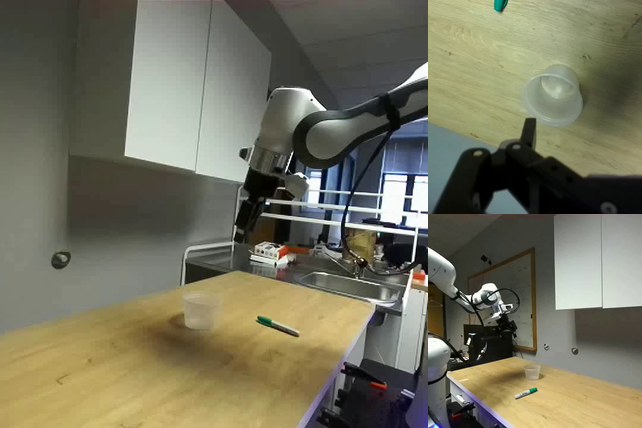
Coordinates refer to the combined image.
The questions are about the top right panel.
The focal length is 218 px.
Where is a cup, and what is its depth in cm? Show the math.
Position in the image: (553, 104)
Edges: (538, 74), (572, 122)
Size in pixels = √((572 − 538)² + (122 − 74)²) = 59 px
Real size ≈ 12.2 cm
Distance = focal length × real size / size in pixels = 218 × 12.2 / 59 = 45.1 cm
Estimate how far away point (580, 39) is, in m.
0.394
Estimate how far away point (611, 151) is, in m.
0.531
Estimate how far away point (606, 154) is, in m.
0.541
